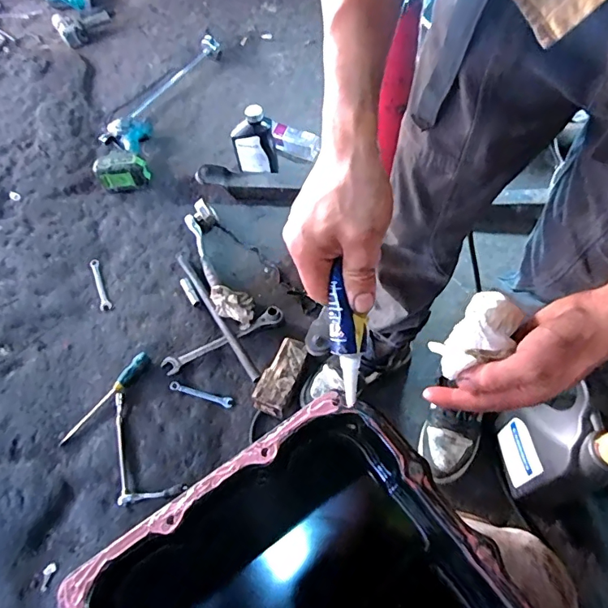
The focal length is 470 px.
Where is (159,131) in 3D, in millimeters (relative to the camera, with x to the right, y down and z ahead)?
(-467, -558, 1511)

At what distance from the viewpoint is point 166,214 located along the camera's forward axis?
1297 mm

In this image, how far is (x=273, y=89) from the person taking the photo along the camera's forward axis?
1.59m

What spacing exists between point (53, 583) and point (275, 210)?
974mm

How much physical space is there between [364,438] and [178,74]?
1.66 meters

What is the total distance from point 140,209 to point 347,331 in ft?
3.66

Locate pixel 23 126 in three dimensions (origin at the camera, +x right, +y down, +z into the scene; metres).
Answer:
(-0.914, -0.578, 1.523)

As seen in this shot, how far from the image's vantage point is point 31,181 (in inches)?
53.90

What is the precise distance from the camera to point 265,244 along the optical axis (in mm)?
1213

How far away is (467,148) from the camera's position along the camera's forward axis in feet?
1.61

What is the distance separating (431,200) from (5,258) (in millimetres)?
1123

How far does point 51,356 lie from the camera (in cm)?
104.3

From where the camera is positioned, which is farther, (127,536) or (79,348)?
(79,348)

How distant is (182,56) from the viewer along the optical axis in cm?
172.4

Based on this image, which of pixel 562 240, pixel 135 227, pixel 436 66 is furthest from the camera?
pixel 135 227

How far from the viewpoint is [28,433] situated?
94.7 centimetres

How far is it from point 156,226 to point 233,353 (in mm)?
464

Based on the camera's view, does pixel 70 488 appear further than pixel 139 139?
No

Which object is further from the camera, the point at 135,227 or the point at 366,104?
the point at 135,227

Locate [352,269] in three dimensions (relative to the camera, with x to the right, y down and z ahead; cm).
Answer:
(3.4, -2.4, 32.8)

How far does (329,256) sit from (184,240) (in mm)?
986

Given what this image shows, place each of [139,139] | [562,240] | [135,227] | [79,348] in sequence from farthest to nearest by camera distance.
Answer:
[139,139]
[135,227]
[79,348]
[562,240]

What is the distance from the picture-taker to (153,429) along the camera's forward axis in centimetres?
95.3
